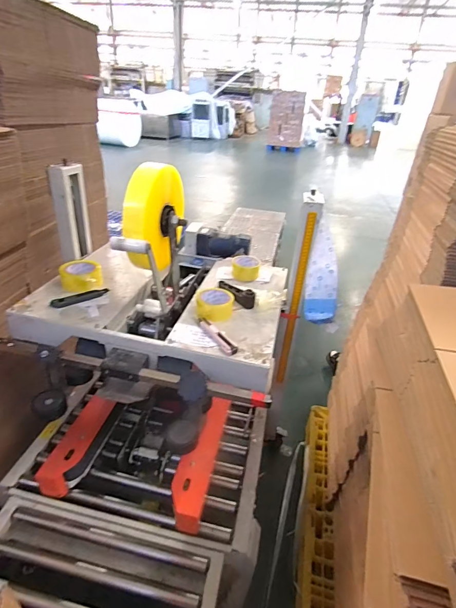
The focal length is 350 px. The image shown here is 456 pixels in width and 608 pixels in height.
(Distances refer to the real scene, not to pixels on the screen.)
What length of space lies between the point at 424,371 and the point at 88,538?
924 millimetres

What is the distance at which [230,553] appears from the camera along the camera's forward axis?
2.882 ft

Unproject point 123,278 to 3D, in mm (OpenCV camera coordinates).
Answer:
(-323, -80, 1092)

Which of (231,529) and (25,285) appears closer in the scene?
(231,529)

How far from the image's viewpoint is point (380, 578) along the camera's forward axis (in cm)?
53.5

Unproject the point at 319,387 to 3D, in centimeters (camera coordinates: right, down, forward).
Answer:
(57.1, 52.6, 221.1)

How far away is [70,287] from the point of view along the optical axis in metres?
0.978

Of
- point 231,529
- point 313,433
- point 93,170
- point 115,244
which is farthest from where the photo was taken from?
point 313,433

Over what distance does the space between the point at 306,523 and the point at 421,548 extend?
0.959 m

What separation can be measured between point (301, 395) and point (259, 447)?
3.864ft

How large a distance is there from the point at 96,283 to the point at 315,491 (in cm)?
113.3

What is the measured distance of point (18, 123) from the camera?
100.6 cm

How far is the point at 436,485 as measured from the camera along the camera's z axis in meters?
0.462

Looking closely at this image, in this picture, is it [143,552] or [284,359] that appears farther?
[284,359]

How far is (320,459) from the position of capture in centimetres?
149.6

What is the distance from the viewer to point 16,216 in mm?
1028

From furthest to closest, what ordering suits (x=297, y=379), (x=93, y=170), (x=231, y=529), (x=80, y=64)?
(x=297, y=379)
(x=93, y=170)
(x=80, y=64)
(x=231, y=529)

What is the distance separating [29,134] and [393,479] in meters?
1.271

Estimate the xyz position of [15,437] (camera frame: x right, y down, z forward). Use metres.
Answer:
(-0.696, 0.438, 1.156)

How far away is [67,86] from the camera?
1207 millimetres

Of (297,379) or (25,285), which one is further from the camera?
(297,379)

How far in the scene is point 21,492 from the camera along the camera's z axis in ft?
3.097

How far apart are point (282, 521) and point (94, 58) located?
6.355ft
